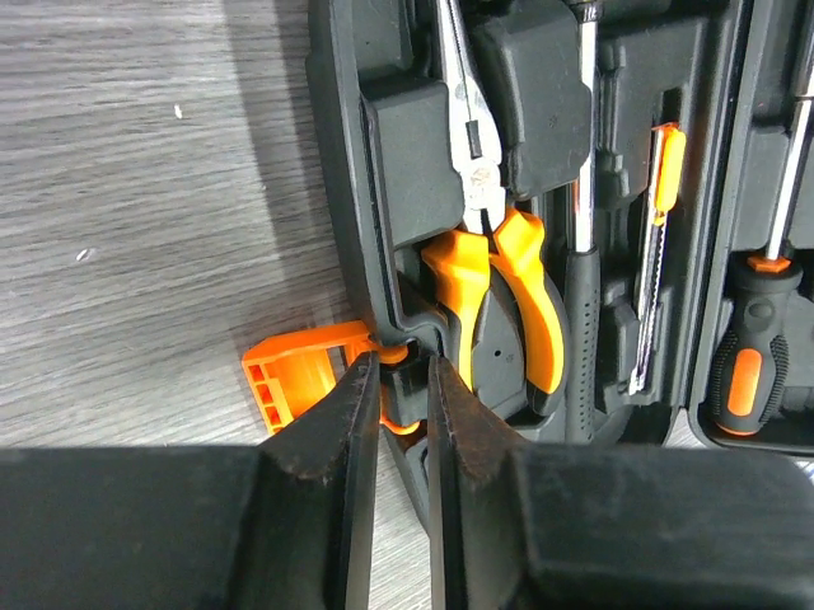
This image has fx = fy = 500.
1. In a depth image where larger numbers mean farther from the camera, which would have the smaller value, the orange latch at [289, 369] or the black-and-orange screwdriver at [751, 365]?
The orange latch.
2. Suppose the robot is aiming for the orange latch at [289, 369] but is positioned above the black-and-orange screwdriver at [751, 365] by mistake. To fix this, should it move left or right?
Left.
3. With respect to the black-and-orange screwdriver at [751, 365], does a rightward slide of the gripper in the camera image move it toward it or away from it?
Toward it.
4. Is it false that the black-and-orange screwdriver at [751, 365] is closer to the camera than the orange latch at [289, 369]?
Yes.
